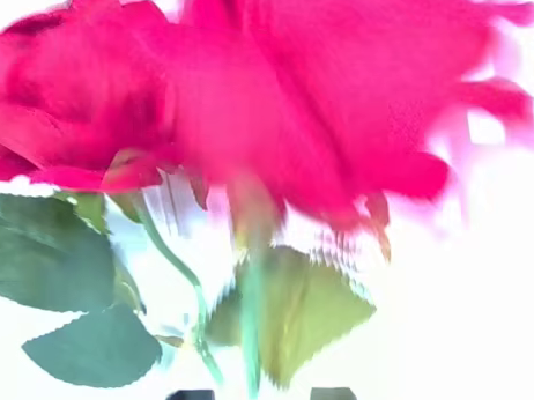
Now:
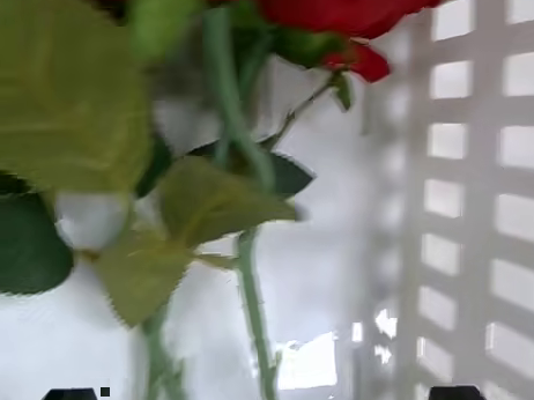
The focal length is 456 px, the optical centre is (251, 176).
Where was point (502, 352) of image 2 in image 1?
out of view
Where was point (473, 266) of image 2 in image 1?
out of view
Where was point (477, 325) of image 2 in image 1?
out of view
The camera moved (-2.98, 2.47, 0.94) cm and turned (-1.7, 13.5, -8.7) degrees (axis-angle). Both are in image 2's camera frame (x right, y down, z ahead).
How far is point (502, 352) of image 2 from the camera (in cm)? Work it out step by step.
In image 1: out of view, so can't triangulate
Depth by eye ~ 18.2 cm
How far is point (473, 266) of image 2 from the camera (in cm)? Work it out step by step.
In image 1: out of view, so can't triangulate
Depth by eye ~ 19.1 cm
